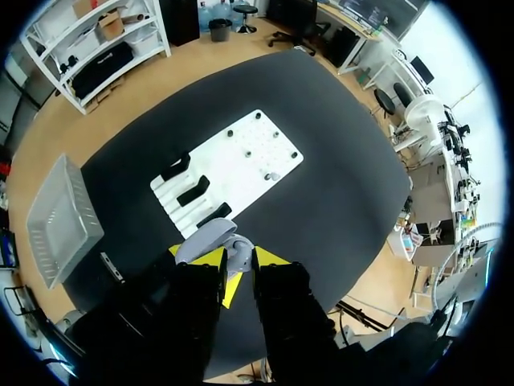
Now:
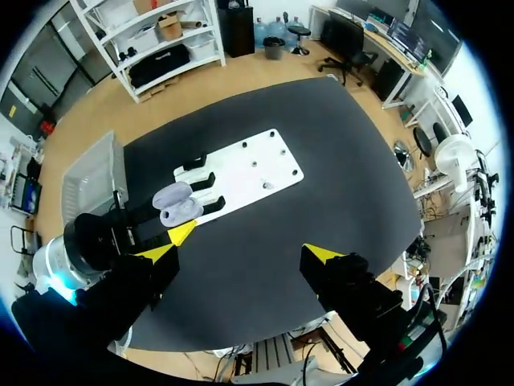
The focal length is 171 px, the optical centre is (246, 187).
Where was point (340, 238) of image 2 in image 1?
[350, 213]
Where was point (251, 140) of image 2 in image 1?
[236, 126]
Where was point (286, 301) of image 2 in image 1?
[317, 289]
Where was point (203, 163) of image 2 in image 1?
[186, 166]
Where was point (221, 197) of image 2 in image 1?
[224, 204]
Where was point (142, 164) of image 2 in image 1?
[108, 185]
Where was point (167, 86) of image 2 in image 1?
[113, 89]
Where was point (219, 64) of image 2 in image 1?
[164, 55]
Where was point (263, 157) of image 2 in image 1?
[255, 144]
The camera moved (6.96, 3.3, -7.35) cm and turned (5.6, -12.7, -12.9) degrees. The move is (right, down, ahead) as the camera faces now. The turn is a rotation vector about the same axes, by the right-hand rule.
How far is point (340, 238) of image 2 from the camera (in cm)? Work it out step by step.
Same point in image 1: (350, 213)
Lens distortion: too large to triangulate
Depth by eye ≈ 35.3 cm
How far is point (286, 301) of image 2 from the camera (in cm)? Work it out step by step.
Same point in image 1: (317, 289)
Lens distortion: too large to triangulate
Depth by eye ≈ 31.9 cm
